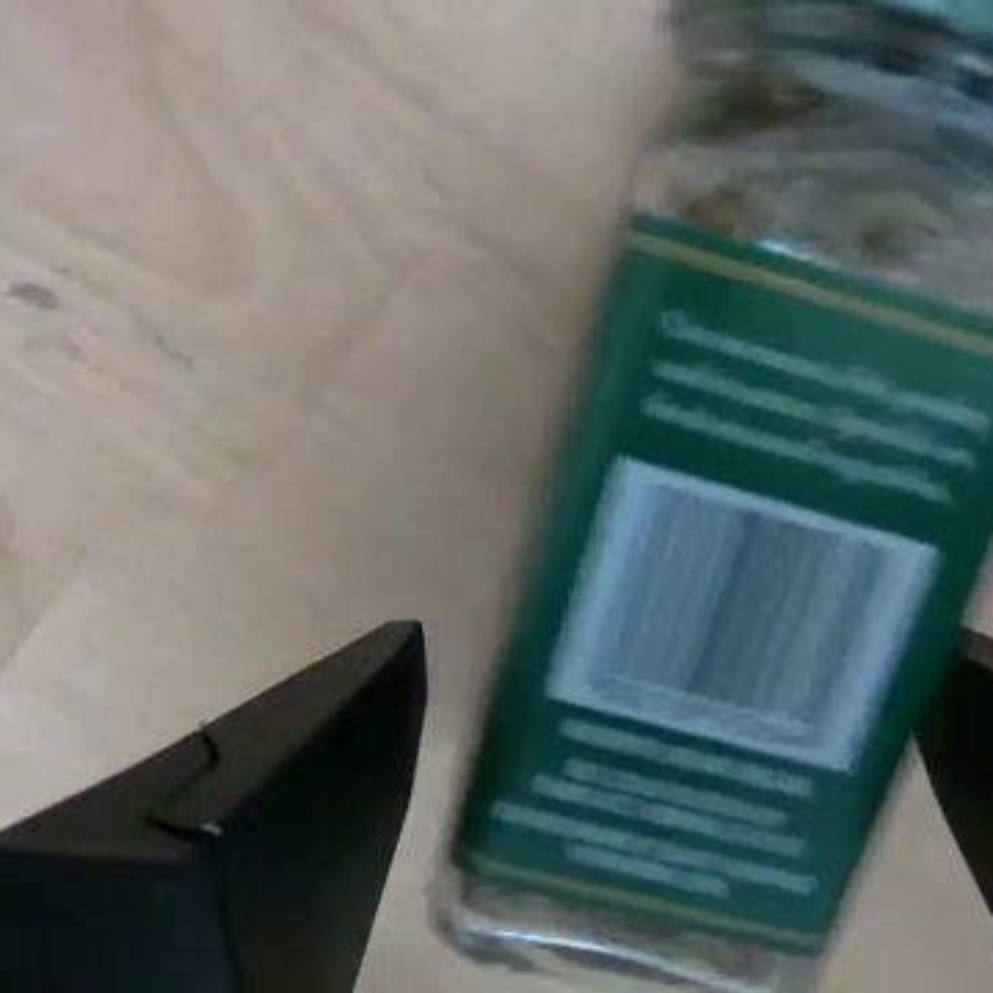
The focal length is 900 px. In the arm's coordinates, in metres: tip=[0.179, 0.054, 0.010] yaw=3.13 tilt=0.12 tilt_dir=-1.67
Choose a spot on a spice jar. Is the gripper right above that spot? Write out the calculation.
Spice jar: at (795, 553)
Going straight down, the gripper lands at: (662, 652)
Gap right in the picture ~ 0.009 m
Gap up in the picture ~ 0.021 m
Picture right, in the arm's axes = (cos(yaw), sin(yaw)) = (cos(3.13), sin(3.13)) = (-1.000, 0.012)
Picture up, in the arm's axes = (-sin(yaw), cos(yaw)) = (-0.012, -1.000)
Move = gap right * picture right + gap up * picture up = 0.009 * (-1.000, 0.012) + 0.021 * (-0.012, -1.000) = (-0.009, -0.021) m
Target = tip + move = (0.179, 0.054) + (-0.009, -0.021) = (0.170, 0.033) m
Distance to move = sqrt((-0.009)**2 + (-0.021)**2) = 0.023 m
Lined up (within 0.02 m)? 0.023 >= 0.02, so no
